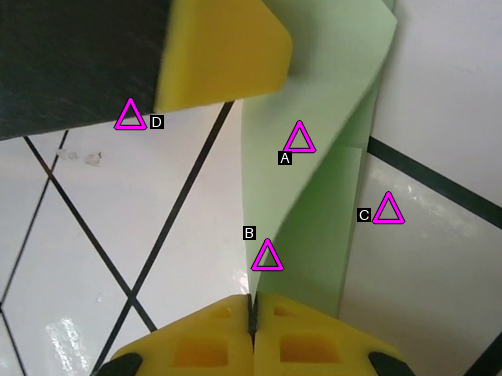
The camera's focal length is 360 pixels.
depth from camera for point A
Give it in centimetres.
10.7 cm
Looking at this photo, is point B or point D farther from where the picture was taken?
Point B
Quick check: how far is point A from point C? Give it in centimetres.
3.2 cm
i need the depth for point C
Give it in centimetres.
9.2 cm
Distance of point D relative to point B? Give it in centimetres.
5.9 cm
